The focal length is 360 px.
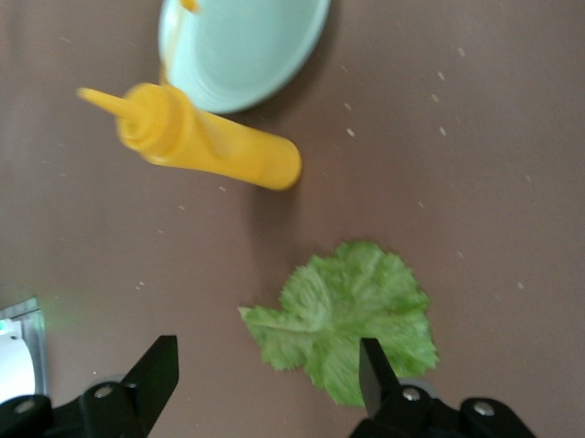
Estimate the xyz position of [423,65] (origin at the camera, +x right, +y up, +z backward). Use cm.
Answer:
(9.7, 11.7, -26.4)

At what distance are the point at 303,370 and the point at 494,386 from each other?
0.146 meters

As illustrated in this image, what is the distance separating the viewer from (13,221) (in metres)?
0.587

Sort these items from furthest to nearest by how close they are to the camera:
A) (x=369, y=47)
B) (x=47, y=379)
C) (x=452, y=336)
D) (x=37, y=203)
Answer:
(x=37, y=203) > (x=47, y=379) > (x=369, y=47) > (x=452, y=336)

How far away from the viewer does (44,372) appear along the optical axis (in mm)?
513

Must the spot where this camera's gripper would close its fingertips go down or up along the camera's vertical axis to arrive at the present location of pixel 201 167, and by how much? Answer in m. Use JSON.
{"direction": "up", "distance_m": 0.095}

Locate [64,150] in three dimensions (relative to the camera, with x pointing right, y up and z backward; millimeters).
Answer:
(-341, 104, -518)

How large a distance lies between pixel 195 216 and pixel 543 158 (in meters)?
0.307

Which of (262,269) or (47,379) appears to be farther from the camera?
(47,379)

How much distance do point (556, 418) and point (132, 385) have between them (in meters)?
0.244

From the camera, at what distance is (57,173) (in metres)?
0.525

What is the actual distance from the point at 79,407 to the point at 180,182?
1.013 ft

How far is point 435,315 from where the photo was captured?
0.827 feet

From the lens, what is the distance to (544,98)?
225 millimetres

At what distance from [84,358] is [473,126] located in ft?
1.721

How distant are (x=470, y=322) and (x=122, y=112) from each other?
25.5cm

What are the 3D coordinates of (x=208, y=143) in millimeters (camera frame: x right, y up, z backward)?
(-54, 48, -221)

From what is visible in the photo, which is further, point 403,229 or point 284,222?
point 284,222

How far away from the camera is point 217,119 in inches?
8.99

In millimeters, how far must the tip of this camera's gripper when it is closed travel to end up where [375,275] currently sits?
128

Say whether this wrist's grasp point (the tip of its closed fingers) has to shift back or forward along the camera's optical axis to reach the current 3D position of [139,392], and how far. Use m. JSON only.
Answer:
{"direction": "back", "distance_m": 0.048}

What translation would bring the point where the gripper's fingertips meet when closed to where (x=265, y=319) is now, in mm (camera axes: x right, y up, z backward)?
(-15, -26, -142)

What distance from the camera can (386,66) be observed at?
0.278 metres

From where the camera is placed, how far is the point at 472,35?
0.813 feet

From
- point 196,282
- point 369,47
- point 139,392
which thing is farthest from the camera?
point 196,282

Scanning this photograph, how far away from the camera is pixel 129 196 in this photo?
17.10 inches

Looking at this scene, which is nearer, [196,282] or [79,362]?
[196,282]
